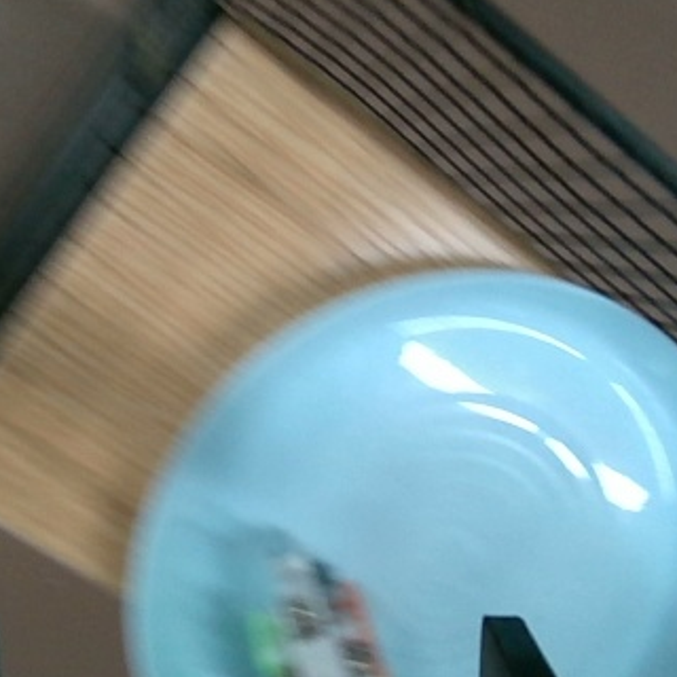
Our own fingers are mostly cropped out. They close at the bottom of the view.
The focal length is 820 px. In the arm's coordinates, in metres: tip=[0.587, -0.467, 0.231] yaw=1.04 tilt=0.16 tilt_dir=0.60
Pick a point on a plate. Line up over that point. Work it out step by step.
Plate: at (519, 449)
Going straight down, the gripper lands at: (220, 541)
Offset right in the image ≈ 0.088 m
Offset up in the image ≈ 0.020 m
Image right, in the arm's axes = (cos(yaw), sin(yaw)) = (cos(1.04), sin(1.04)) = (0.506, 0.862)
Image up, in the arm's axes = (-sin(yaw), cos(yaw)) = (-0.862, 0.506)
Move = offset right × image right + offset up × image up = 0.088 × (0.506, 0.862) + 0.020 × (-0.862, 0.506) = (0.027, 0.086) m
Target = tip + move = (0.587, -0.467) + (0.027, 0.086) = (0.614, -0.381) m
Length of the move = √(0.027² + 0.086²) = 0.090 m
Lined up to begin with (within 0.02 m)? 0.090 ≥ 0.02, so no
